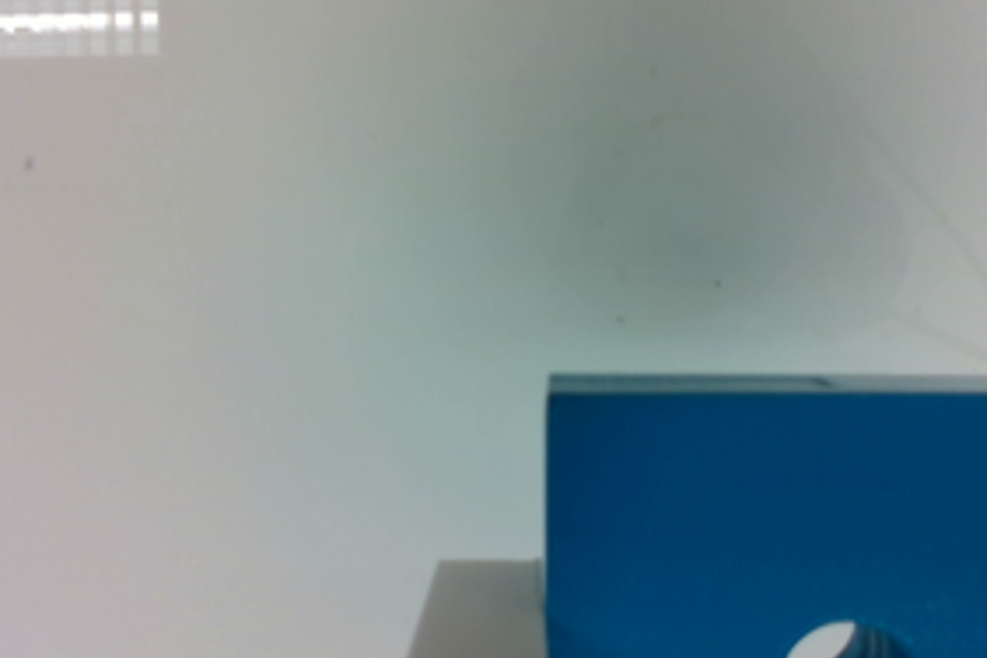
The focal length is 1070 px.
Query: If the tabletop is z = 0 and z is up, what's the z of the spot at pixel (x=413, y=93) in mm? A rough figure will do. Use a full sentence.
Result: Measured up from the tabletop, the spot at pixel (x=413, y=93) is at 0 mm.
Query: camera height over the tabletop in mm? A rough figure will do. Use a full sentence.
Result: The lens's height over the tabletop is 231 mm.
